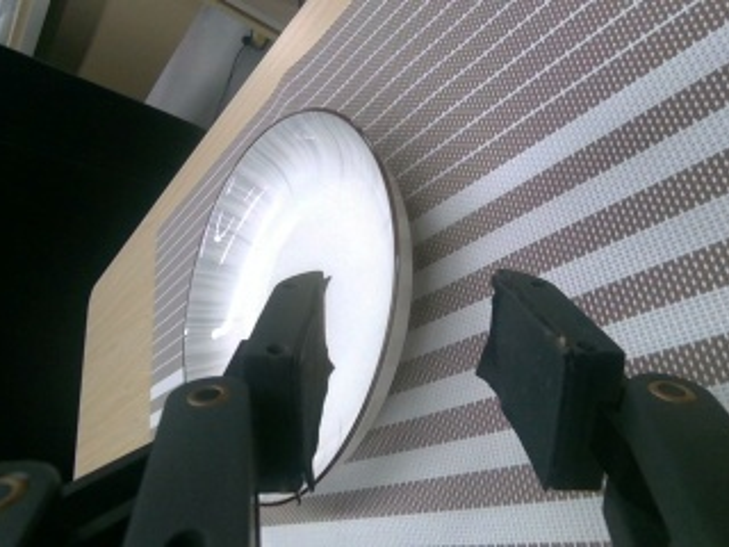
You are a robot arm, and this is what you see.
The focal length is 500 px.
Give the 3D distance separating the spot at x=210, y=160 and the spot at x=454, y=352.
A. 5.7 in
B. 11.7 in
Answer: B.
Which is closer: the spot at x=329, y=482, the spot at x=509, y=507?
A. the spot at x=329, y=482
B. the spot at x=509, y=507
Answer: B.
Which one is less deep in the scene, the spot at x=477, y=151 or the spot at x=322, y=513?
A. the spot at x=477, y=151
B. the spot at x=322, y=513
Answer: A.
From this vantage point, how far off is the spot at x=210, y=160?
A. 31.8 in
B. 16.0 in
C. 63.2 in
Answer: B.
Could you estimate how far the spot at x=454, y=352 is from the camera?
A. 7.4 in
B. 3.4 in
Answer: A.
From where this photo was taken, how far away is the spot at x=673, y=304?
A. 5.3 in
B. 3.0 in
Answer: A.
